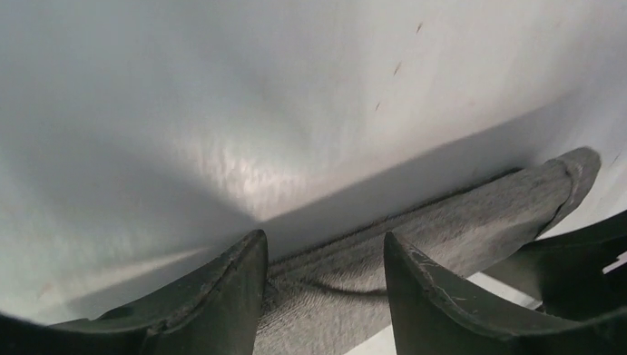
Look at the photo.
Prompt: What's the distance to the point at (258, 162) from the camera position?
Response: 13.0 cm

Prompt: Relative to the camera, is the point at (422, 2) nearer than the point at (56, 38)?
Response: no

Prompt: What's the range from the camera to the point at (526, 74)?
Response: 18.9 cm

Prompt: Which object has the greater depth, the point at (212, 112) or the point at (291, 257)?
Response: the point at (291, 257)

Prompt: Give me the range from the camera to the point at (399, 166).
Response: 17.6 cm

